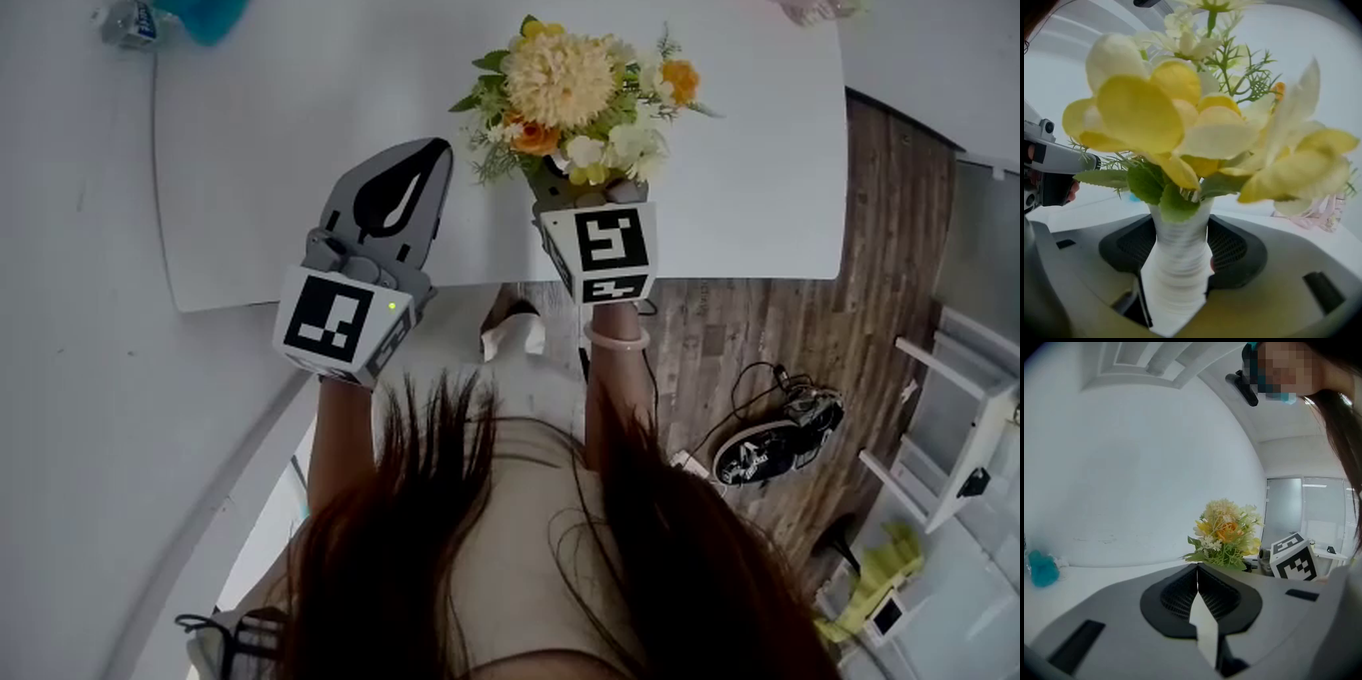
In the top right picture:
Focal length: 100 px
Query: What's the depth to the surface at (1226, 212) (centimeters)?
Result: 42.7 centimeters
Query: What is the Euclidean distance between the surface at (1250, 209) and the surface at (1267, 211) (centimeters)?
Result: 7.9 centimeters
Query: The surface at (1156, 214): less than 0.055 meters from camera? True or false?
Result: false
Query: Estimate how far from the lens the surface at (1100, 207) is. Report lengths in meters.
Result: 0.359 meters
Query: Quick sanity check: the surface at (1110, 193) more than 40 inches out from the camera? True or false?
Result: false
